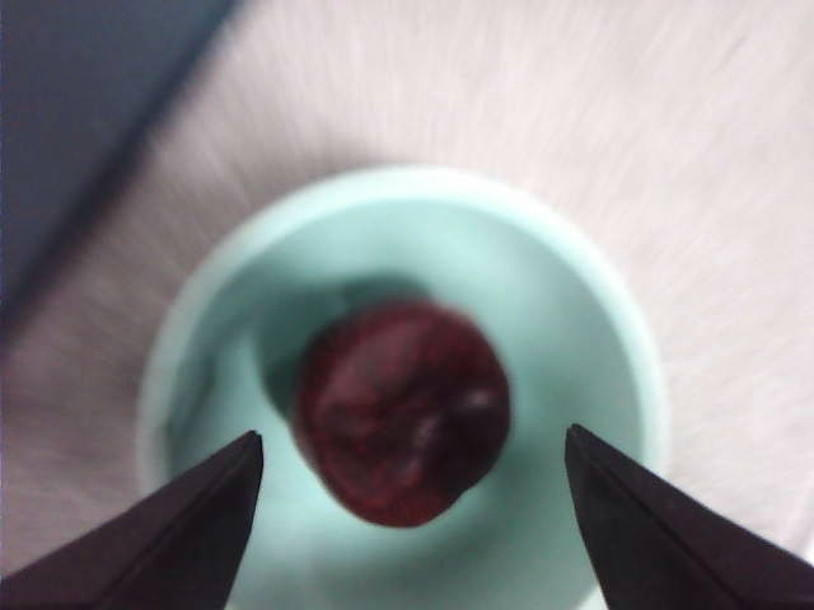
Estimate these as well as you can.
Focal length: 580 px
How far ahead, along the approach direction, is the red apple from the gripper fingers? I'd say 0.009 metres.
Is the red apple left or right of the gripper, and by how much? For the red apple: 0.005 metres to the left.
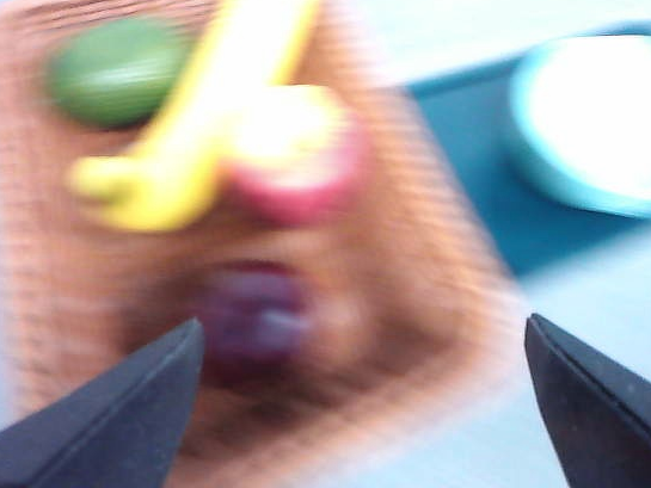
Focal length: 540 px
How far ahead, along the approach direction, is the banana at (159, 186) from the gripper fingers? I'd say 0.143 metres.
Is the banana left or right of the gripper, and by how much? For the banana: 0.100 metres to the left.
